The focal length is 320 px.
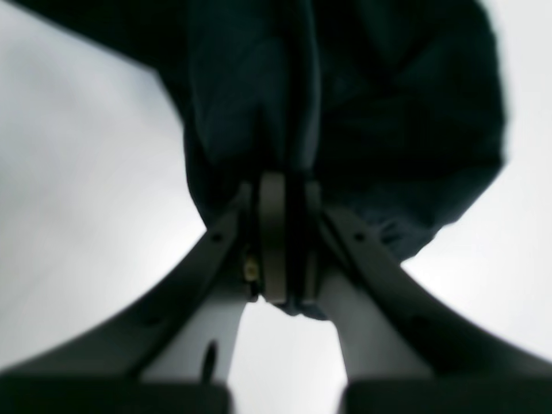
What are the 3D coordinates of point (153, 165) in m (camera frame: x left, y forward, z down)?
(0.089, 0.234, -0.031)

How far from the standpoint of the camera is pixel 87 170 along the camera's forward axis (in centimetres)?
22.9

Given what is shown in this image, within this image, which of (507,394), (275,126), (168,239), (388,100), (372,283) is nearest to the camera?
(507,394)

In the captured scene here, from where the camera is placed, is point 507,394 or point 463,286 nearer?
point 507,394

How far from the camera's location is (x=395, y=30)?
165 millimetres

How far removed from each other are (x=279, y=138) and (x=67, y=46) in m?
0.202

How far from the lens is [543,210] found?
0.270 m

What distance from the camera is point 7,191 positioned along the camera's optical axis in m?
0.224

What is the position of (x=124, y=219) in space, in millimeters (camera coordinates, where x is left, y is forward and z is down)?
(110, 233, 9)

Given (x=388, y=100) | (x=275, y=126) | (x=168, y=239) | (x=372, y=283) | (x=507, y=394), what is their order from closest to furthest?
(x=507, y=394)
(x=372, y=283)
(x=275, y=126)
(x=388, y=100)
(x=168, y=239)

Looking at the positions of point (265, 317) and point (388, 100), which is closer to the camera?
point (388, 100)

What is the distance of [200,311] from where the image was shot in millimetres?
64

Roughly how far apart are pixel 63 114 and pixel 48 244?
92 mm

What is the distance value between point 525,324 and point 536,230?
84 mm

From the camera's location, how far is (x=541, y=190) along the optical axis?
0.885ft

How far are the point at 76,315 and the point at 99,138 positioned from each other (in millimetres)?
129

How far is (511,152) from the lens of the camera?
266 millimetres

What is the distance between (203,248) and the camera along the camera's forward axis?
8.1 cm

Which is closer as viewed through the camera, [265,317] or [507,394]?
[507,394]

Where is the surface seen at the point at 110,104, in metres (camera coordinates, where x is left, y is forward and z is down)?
(0.118, 0.230, -0.073)

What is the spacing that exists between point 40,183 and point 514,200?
1.235ft

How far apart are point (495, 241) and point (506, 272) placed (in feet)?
0.097

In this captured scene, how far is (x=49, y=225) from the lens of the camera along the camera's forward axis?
22.8cm
